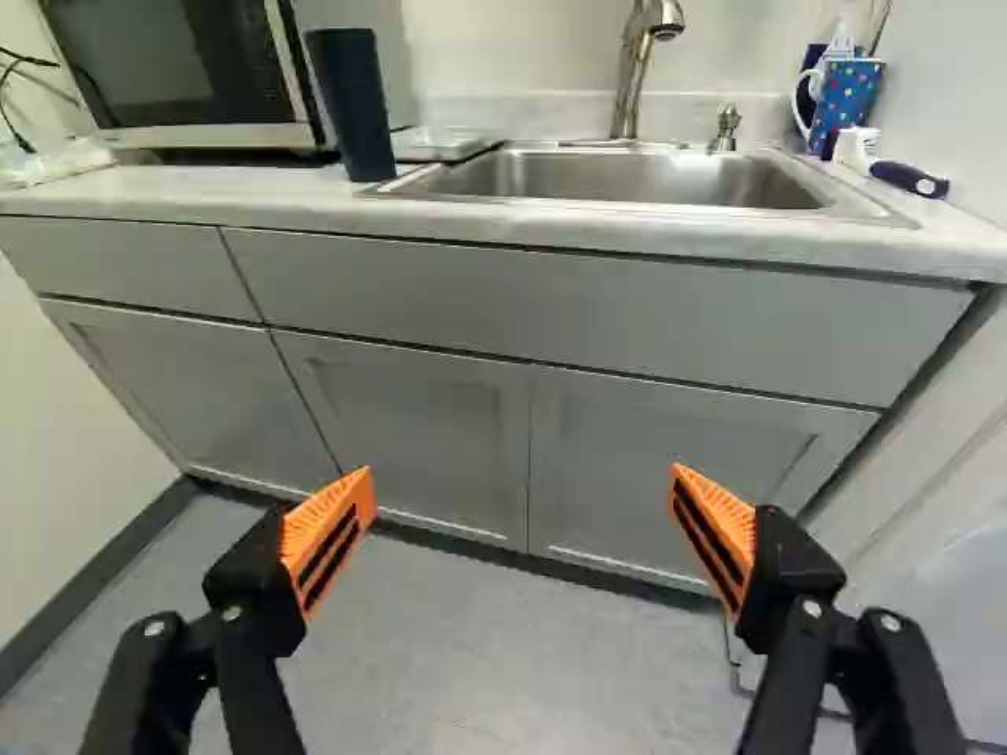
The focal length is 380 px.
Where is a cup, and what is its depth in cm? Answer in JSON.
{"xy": [351, 104], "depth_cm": 48.6}
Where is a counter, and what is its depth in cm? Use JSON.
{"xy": [173, 192], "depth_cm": 53.4}
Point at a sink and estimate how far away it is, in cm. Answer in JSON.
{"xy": [614, 176], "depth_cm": 76.5}
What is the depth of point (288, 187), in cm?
53.2
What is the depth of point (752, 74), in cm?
73.4
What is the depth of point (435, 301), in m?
0.508
